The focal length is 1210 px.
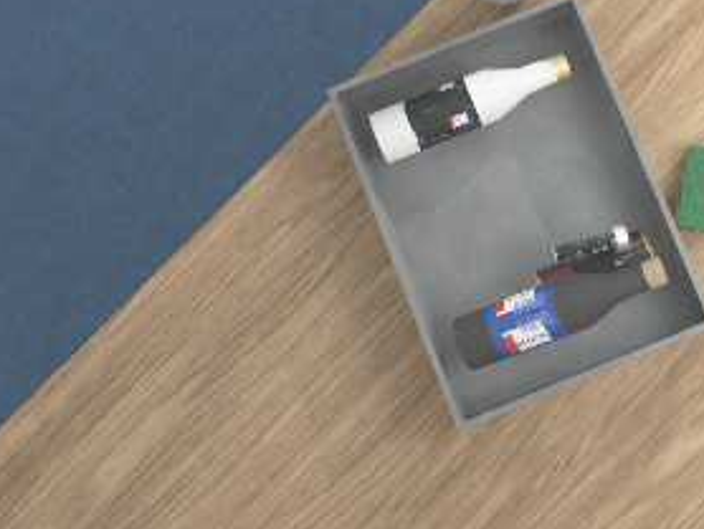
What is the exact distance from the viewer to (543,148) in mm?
1384

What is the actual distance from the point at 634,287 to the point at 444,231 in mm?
248

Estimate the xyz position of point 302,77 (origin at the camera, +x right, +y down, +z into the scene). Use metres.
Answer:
(-0.091, -0.340, 2.213)

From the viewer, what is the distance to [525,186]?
138.5 cm

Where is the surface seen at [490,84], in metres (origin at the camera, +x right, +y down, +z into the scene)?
(0.152, -0.199, 1.338)

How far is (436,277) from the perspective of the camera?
4.583 ft

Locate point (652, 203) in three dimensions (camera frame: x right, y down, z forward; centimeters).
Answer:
(33.9, -6.7, 135.1)

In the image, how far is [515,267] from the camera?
1.383 metres

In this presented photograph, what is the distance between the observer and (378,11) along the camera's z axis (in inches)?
86.49

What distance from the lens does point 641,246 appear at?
4.299 feet

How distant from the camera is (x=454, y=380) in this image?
138.9 cm

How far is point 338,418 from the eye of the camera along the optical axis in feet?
4.628

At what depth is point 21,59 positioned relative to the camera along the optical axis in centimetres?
229.6
